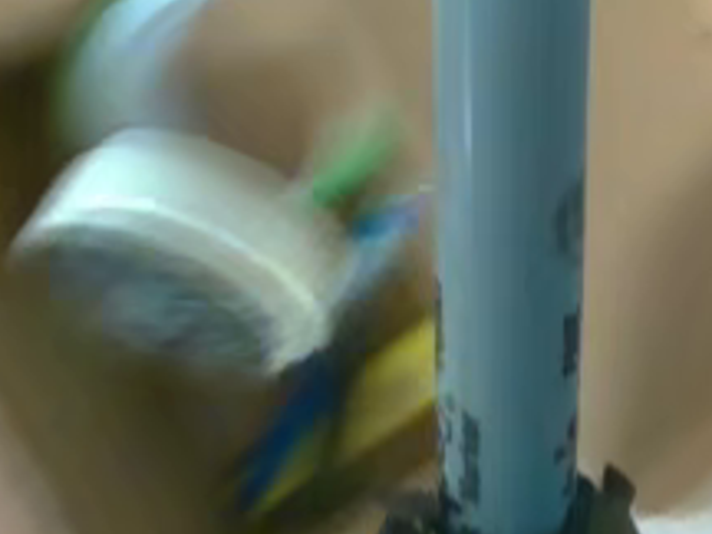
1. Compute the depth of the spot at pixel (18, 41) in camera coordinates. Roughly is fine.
~35 cm
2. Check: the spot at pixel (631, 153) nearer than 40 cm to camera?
yep
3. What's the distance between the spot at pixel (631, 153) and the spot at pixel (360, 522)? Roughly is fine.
~15 cm
